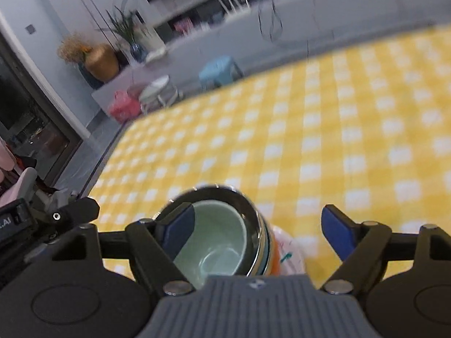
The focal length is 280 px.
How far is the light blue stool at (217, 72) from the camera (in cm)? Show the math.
Physical size ≈ 23.6 cm
Edges: (199, 80), (238, 65)
Size in pixels = √((238 - 199)² + (80 - 65)²) = 42 px
Distance = focal length × physical size / size in pixels = 280 × 23.6 / 42 = 157.3 cm
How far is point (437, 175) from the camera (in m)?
0.27
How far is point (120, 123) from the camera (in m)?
2.06
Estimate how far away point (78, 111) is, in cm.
224.2
